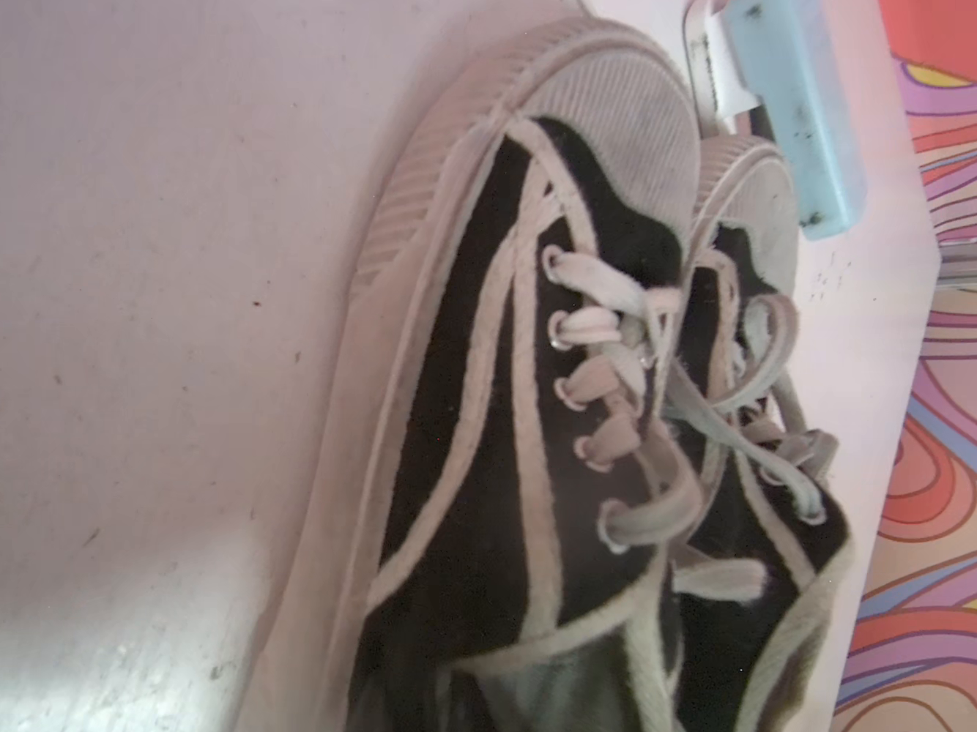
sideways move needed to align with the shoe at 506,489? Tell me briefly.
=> For the shoe at 506,489: 17 mm right.
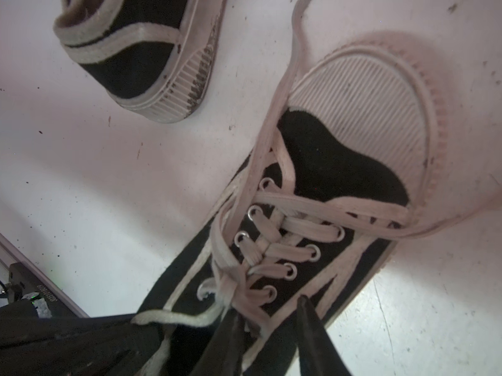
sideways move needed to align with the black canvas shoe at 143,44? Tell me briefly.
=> For the black canvas shoe at 143,44: 80 mm left.
